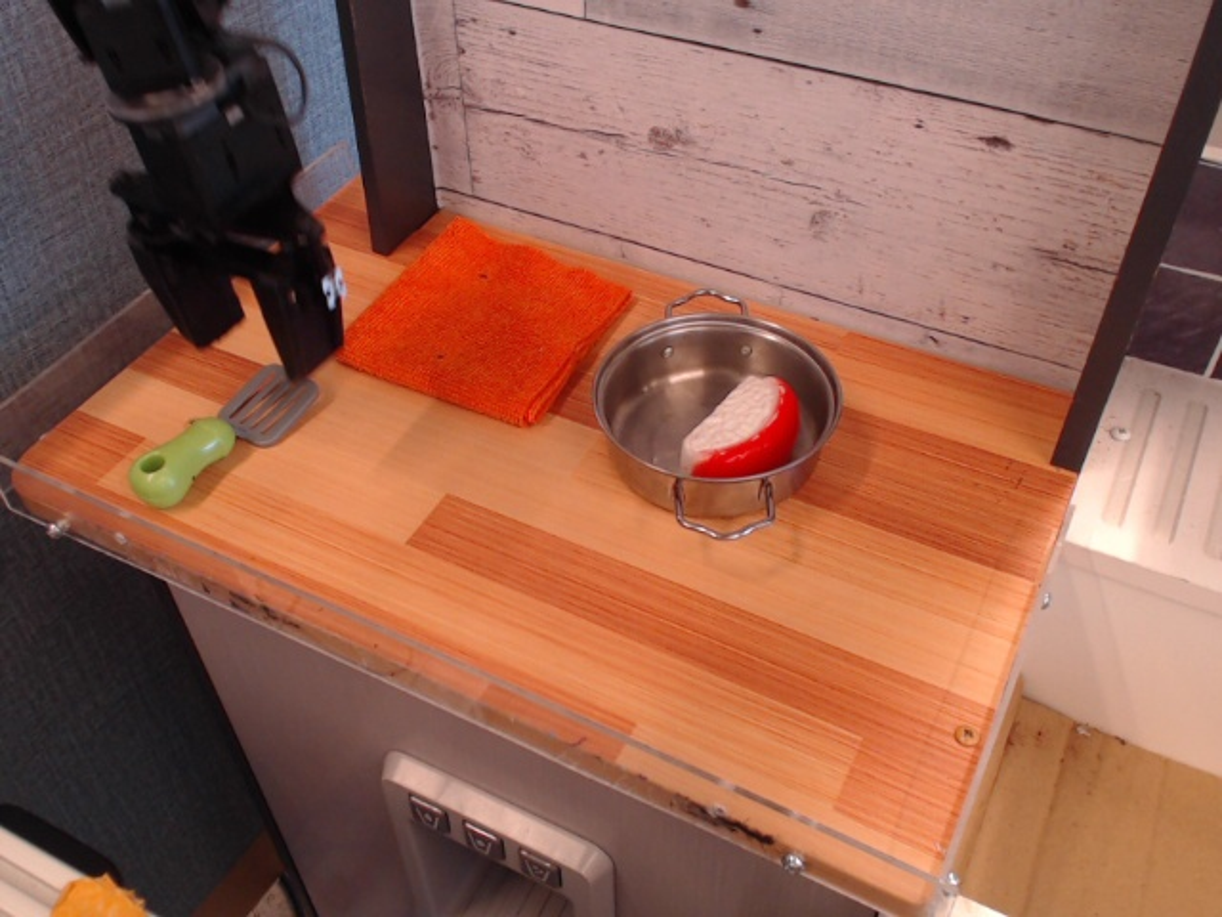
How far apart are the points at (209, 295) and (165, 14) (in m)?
0.128
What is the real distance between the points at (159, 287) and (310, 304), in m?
0.073
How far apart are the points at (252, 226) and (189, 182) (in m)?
0.024
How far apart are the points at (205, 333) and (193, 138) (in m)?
0.102
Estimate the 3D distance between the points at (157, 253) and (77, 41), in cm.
8.6
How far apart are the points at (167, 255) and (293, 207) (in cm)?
6.4
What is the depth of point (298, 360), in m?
0.428
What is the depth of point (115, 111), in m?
0.374
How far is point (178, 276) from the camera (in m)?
0.446
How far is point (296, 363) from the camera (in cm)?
43.1
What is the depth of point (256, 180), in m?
0.413
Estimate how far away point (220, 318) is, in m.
0.471
